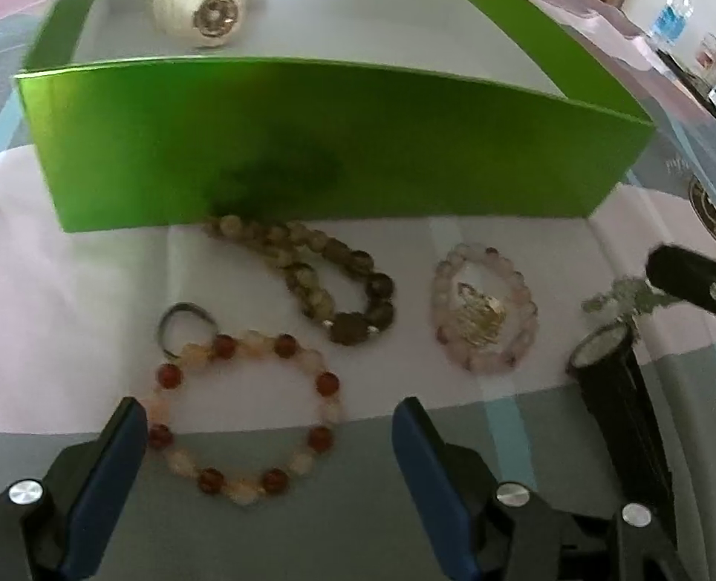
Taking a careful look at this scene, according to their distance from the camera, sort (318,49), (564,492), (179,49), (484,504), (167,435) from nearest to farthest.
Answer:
(484,504)
(167,435)
(564,492)
(179,49)
(318,49)

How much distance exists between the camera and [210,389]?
5.37 inches

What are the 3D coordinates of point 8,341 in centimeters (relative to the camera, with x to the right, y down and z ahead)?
(-11.6, 1.8, 12.0)

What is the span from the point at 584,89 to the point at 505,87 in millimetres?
132

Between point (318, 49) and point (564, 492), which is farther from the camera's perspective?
point (318, 49)

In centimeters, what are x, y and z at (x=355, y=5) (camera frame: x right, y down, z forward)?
(0.7, -21.0, 29.3)

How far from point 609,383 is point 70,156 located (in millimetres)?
206

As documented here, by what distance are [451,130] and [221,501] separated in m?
0.15

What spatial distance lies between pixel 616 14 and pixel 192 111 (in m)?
1.01

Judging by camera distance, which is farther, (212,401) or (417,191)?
(417,191)

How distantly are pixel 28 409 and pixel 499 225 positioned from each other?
0.21 meters

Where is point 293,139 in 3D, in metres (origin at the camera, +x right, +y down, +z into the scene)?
(-0.020, -0.050, 0.143)

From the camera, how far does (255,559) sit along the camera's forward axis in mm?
113

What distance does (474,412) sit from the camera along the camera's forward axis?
0.16m

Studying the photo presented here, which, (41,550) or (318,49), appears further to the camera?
(318,49)

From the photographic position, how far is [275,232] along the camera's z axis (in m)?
0.17

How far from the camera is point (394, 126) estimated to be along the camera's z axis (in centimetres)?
15.1

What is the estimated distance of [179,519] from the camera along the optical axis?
0.369 feet

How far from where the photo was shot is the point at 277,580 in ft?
0.37

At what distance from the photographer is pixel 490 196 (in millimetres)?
203

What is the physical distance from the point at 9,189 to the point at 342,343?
0.15 metres

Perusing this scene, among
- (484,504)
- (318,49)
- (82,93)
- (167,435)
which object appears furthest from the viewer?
(318,49)

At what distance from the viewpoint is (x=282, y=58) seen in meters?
0.12
